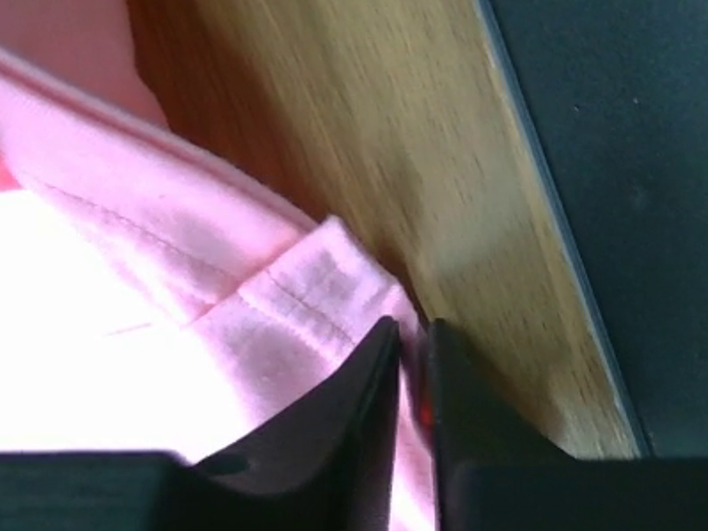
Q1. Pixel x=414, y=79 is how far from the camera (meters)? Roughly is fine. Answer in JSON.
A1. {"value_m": 0.14}

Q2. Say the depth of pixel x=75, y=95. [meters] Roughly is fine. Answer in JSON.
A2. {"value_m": 0.11}

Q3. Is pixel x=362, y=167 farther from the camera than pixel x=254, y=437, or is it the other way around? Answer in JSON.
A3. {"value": "pixel x=362, y=167"}

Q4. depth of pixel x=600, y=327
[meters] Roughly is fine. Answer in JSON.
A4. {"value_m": 0.13}

